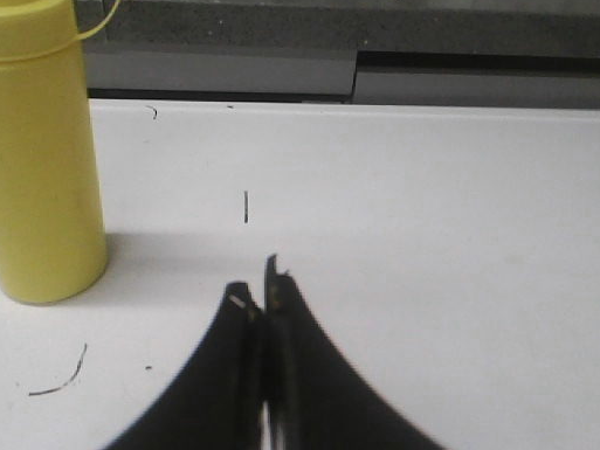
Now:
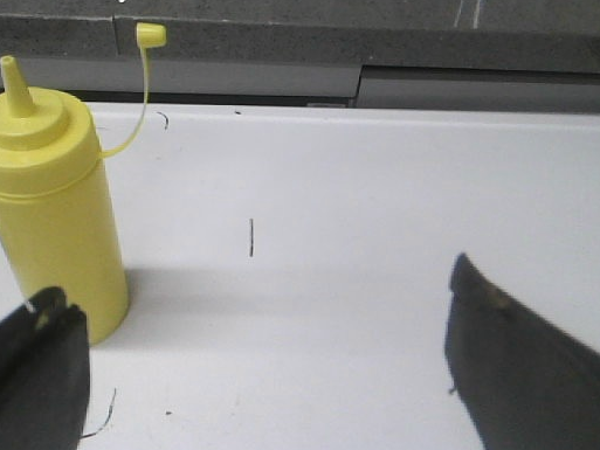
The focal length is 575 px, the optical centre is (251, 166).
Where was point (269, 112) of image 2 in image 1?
[263, 106]
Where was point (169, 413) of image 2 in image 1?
[149, 367]
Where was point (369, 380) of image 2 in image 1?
[384, 334]
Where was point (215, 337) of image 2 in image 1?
[205, 294]
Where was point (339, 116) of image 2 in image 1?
[336, 109]
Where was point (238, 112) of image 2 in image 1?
[230, 107]
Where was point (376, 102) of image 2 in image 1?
[372, 98]
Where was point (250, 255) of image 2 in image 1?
[245, 222]
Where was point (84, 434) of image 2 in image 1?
[47, 389]
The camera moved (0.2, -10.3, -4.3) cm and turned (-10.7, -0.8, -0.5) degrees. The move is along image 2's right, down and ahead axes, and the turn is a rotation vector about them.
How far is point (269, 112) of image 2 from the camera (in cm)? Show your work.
Same point in image 1: (263, 106)
Lens distortion: small
With the camera's turn undone = (263, 106) rotated by (10.7, 0.8, 0.5) degrees = (273, -6)
Disparity in y = -6 − 112 = -118 px
Pixels from centre = -6 − 166 = -172 px
Depth = (focal length × move down − pixels from centre × move ahead) ÷ disparity = (575 × (-10.3) − (-172) × (-4.3)) ÷ (-118) = (-5922.5 − 739.6) ÷ (-118) = -6662.1 ÷ (-118) = 56.5 cm
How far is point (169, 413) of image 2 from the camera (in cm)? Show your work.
Same point in image 1: (149, 367)
Lens distortion: small
With the camera's turn undone = (149, 367) rotated by (10.7, 0.8, 0.5) degrees = (160, 252)
Disparity in y = 252 − 413 = -161 px
Pixels from centre = 252 − 166 = 86 px
Depth = (focal length × move down − pixels from centre × move ahead) ÷ disparity = (575 × (-10.3) − 86 × (-4.3)) ÷ (-161) = (-5922.5 − (-369.8)) ÷ (-161) = -5552.7 ÷ (-161) = 34.5 cm
